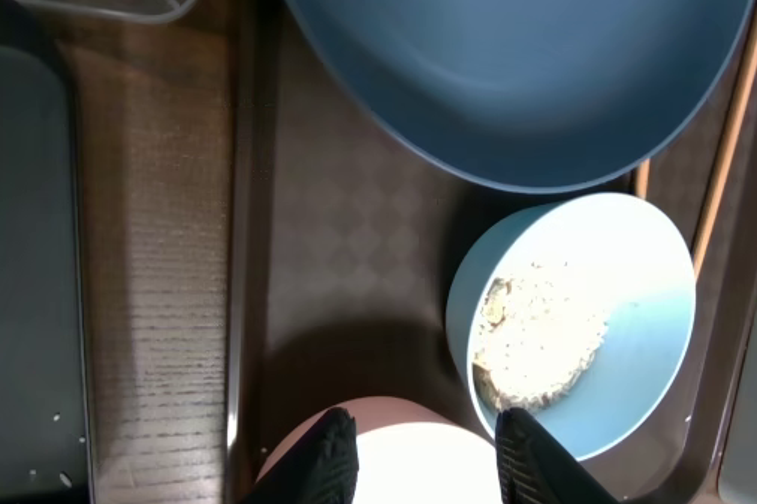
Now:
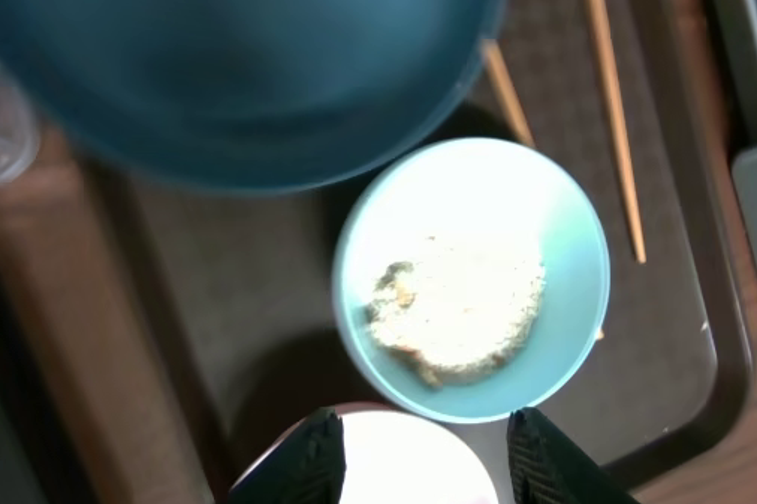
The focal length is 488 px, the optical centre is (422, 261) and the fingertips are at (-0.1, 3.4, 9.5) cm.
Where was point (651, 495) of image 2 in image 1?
out of view
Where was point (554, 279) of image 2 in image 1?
[618, 342]
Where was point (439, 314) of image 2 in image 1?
[519, 343]
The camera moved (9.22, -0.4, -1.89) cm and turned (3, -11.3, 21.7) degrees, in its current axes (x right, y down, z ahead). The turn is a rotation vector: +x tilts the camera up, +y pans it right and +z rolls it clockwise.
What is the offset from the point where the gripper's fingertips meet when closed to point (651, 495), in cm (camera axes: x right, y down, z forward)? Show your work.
In image 1: out of view, so can't triangulate
Depth by eye ≈ 28.9 cm
Right of the camera ≈ 13.8 cm
Down from the camera ≈ 14.1 cm
From the fingertips = (right, down, depth) − fingertips = (13.8, 14.1, 28.9) − (-0.1, 3.4, 9.5) = (13.9, 10.7, 19.4) cm
Between the fingers? no
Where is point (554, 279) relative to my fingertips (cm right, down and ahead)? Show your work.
In image 1: (618, 342)
Lens distortion: small
Corrected for the turn = (618, 342) rotated by (-3, 11.3, -21.7) degrees = (765, 271)
Shift in x = 765 − 554 = 211 px
Pixels from centre = 765 − 422 = 343 px
Depth = (focal length × move right − pixels from centre × move ahead) / shift = (488 × 9.22 − 343 × (-1.89)) / 211 = (4499.36 − (-648.27)) / 211 = 5147.63 / 211 = 24.4 cm
Right of the camera = (x − centre x) × depth / focal length = (554 − 422) × 24.4 / 488 = 6.6 cm
Down from the camera = (y − centre y) × depth / focal length = (279 − 261) × 24.4 / 488 = 0.9 cm
From the fingertips = (right, down, depth) − fingertips = (6.6, 0.9, 24.4) − (-0.1, 3.4, 9.5) = (6.7, -2.5, 14.9) cm
Between the fingers? no
